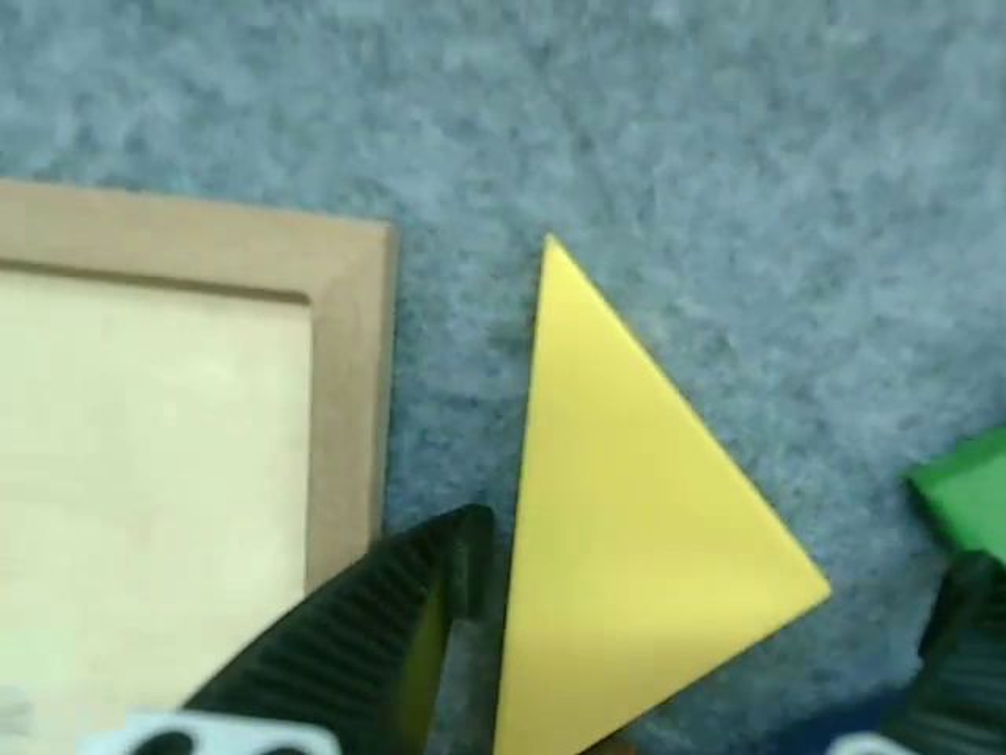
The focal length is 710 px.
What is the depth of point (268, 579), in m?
0.117
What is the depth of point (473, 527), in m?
0.107
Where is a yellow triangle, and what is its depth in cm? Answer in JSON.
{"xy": [629, 504], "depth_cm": 10.4}
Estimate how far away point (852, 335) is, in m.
0.104
